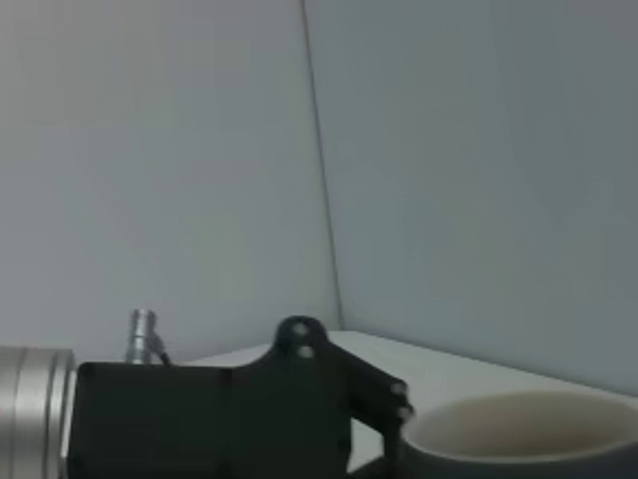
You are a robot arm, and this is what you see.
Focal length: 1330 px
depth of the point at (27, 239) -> 900 mm
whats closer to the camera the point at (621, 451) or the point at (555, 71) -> the point at (621, 451)
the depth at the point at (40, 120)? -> 896 mm
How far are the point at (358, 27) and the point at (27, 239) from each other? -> 267 mm
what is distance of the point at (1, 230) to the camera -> 891 mm
